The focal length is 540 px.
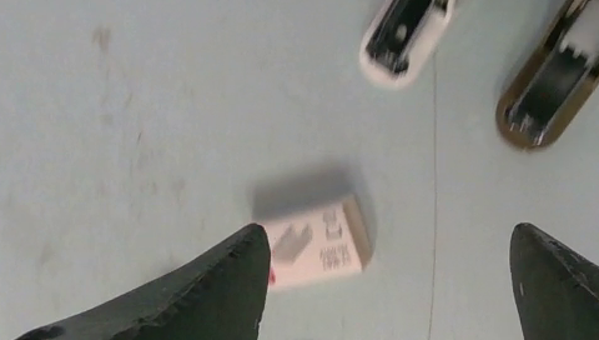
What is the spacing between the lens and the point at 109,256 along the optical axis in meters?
0.303

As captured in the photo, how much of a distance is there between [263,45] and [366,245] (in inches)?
3.99

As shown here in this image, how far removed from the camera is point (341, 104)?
23.8 cm

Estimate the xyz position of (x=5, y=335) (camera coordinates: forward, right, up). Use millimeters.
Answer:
(343, -169, -97)

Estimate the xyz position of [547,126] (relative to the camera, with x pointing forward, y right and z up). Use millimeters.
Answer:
(189, 92, 16)

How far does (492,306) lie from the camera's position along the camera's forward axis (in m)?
0.220

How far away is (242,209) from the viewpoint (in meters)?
0.265

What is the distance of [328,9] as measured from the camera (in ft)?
0.771

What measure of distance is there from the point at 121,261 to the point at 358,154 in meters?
0.145

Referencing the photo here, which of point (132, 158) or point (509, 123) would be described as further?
point (132, 158)

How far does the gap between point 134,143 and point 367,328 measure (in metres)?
0.148

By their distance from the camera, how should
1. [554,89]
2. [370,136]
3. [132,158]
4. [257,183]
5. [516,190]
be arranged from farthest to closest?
[132,158] > [257,183] > [370,136] > [516,190] > [554,89]

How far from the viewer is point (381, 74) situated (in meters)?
0.226

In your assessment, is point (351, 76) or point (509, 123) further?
point (351, 76)

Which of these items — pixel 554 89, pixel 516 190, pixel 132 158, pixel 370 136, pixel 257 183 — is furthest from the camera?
pixel 132 158

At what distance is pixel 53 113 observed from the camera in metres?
0.306

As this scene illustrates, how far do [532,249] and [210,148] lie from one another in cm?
18.0

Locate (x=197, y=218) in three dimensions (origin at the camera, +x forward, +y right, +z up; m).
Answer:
(0.277, -0.049, -0.024)

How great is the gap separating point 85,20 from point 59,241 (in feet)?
0.391

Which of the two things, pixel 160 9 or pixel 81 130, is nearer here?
pixel 160 9

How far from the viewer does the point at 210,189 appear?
10.70 inches

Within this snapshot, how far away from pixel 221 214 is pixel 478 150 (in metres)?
0.128

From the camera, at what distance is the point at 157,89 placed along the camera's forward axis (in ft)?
0.909
